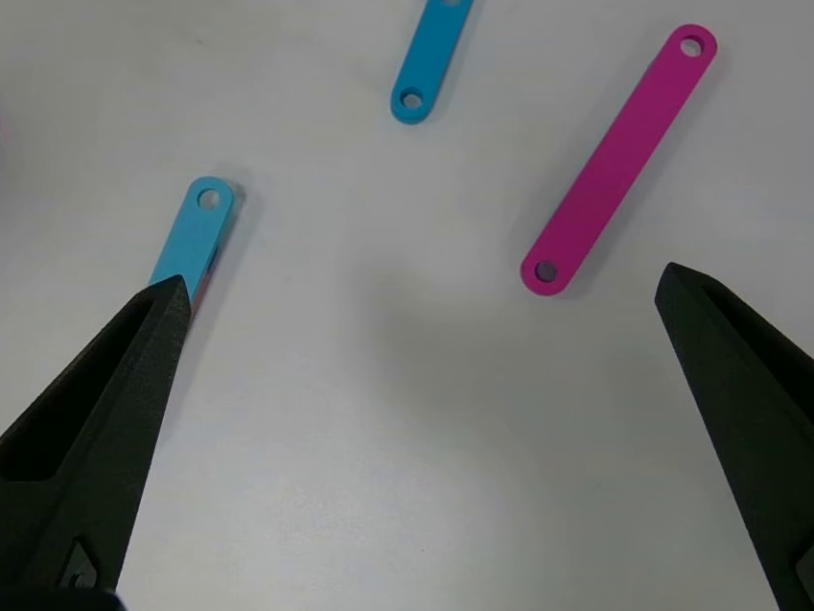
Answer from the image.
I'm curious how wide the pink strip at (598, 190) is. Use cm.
1.9 cm

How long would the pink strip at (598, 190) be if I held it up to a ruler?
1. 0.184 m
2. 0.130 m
2. 0.130 m

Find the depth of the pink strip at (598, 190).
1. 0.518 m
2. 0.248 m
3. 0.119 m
2. 0.248 m

